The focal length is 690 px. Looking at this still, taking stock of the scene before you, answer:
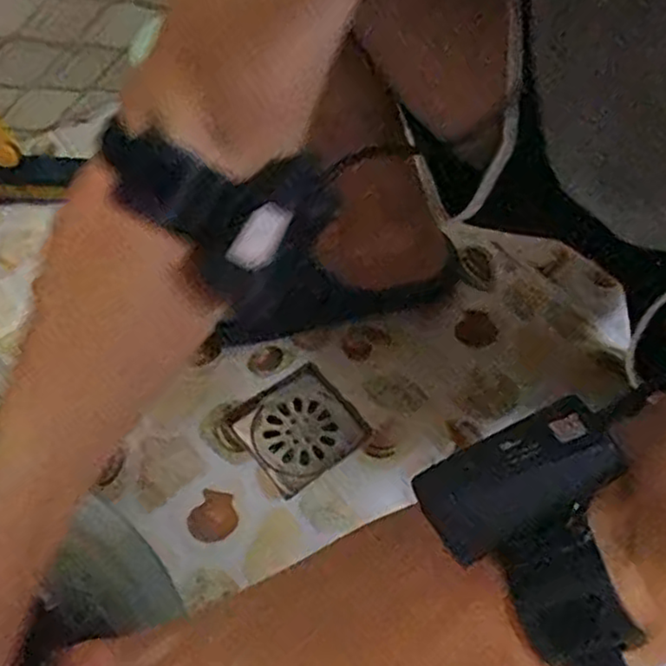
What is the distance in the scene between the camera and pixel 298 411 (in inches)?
24.92

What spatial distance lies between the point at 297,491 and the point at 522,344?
26.1 cm

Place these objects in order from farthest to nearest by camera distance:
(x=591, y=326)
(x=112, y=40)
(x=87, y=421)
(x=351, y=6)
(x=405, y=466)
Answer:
1. (x=112, y=40)
2. (x=591, y=326)
3. (x=405, y=466)
4. (x=87, y=421)
5. (x=351, y=6)

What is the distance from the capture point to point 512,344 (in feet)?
2.198

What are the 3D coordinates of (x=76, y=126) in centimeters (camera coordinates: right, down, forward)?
(-30.7, -24.8, 82.5)

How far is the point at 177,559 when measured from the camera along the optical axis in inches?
21.36

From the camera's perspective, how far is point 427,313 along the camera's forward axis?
2.237 feet

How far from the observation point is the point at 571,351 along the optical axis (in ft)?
2.176

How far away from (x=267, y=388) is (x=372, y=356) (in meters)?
0.106

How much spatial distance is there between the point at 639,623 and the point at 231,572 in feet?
1.190

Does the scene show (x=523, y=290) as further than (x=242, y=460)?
Yes

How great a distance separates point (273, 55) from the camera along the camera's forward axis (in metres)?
0.280

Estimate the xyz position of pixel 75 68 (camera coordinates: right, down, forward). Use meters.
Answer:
(-0.293, -0.300, 0.783)

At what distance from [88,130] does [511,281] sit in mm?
534

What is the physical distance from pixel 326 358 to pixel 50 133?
44.2cm

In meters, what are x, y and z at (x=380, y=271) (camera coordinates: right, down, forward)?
(0.047, -0.061, 0.686)

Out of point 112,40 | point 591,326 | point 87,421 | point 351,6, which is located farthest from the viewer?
point 112,40

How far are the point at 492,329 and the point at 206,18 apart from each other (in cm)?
47.3

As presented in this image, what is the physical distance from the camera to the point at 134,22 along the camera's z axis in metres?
0.792

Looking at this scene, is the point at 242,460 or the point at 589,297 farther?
the point at 589,297

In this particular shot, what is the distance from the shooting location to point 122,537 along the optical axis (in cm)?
44.0

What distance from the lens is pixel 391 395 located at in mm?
645
